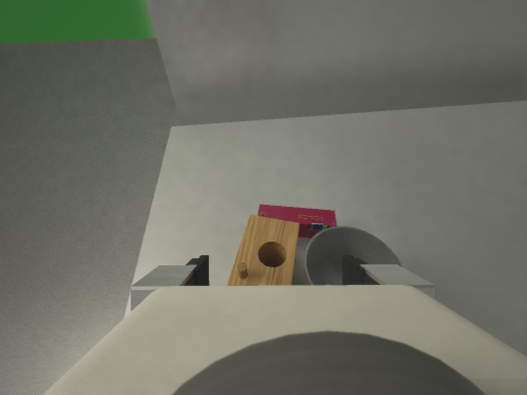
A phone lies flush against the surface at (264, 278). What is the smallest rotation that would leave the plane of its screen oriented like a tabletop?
About 0°.
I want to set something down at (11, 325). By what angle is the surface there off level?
About 0°.
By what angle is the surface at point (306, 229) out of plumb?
About 0°.
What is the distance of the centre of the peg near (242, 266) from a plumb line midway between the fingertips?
About 4 cm.
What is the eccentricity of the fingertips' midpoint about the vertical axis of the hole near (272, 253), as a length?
About 5 cm.
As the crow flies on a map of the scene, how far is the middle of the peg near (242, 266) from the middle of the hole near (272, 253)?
About 3 cm.
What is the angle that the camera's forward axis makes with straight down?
About 43°.
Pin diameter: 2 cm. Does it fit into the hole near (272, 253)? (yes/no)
Yes.
